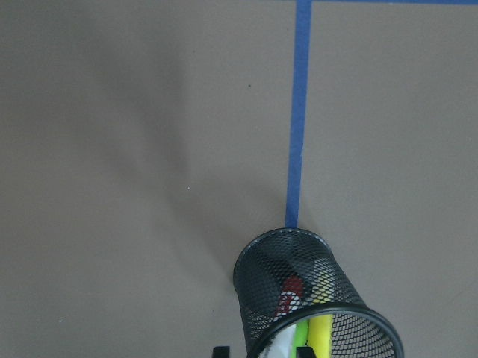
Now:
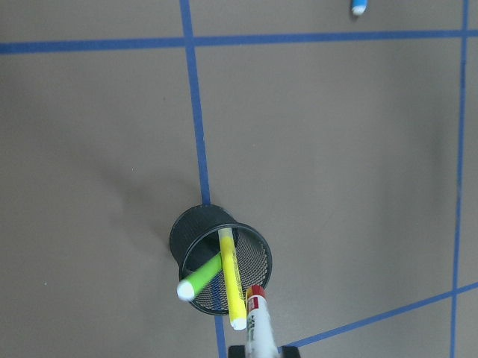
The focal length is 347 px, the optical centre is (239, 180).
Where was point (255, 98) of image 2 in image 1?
[398, 95]
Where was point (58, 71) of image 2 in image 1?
[88, 27]
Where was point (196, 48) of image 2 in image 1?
[314, 3]
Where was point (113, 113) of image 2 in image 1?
[167, 102]
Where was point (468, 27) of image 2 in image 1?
out of view
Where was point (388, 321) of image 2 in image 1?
out of view
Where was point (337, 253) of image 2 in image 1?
[466, 332]
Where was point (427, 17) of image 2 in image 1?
out of view
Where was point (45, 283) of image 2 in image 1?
[59, 322]
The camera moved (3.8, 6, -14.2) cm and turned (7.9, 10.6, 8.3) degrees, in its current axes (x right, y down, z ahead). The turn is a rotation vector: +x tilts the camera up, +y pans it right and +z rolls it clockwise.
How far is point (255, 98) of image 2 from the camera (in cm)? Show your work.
Match in image 1: (398, 95)
Lens distortion: small
With the camera's turn undone = (398, 95) rotated by (-7.9, -10.6, -8.3) degrees = (314, 132)
Parallax in x = 314 − 255 = 59 px
Pixels from centre = 314 − 239 = 75 px
Depth = (focal length × move right − pixels from centre × move ahead) / parallax = (347 × 3.8 − 75 × (-14.2)) / 59 = (1318.6 − (-1065)) / 59 = 2383.6 / 59 = 40.4 cm
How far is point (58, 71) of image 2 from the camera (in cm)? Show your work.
Match in image 1: (88, 27)
Lens distortion: small
With the camera's turn undone = (88, 27) rotated by (-7.9, -10.6, -8.3) degrees = (-5, 97)
Parallax in x = -5 − 58 = -63 px
Pixels from centre = -5 − 239 = -244 px
Depth = (focal length × move right − pixels from centre × move ahead) / parallax = (347 × 3.8 − (-244) × (-14.2)) / (-63) = (1318.6 − 3464.8) / (-63) = -2146.2 / (-63) = 34.1 cm
